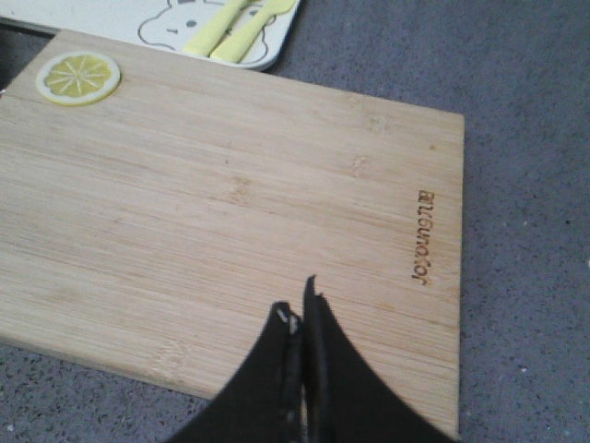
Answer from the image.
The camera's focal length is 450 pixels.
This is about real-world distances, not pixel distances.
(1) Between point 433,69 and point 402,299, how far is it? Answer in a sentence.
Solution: It comes to 24.9cm.
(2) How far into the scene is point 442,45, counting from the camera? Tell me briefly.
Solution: About 43.7cm.
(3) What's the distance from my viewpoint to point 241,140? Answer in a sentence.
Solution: Its depth is about 31.6cm.
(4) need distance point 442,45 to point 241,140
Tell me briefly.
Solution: ~24.2cm
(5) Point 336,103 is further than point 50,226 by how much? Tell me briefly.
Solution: Looks like 8.2cm.
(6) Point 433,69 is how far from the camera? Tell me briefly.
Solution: Roughly 41.4cm.
